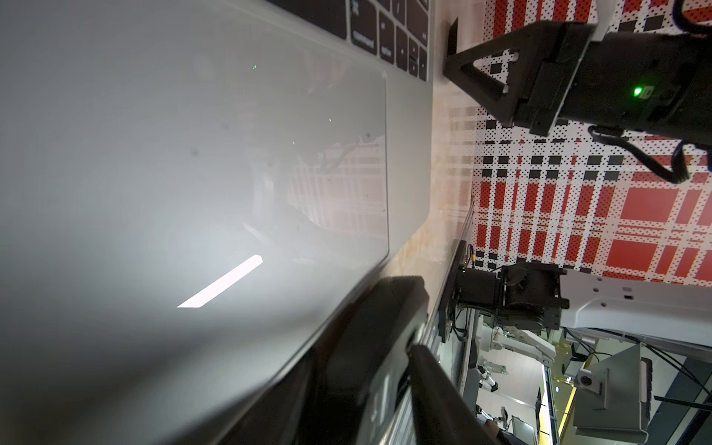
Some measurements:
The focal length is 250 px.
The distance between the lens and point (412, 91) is 14.6 cm.
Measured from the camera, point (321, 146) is 8.2 cm away.
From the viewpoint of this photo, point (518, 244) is 66.0 cm away.
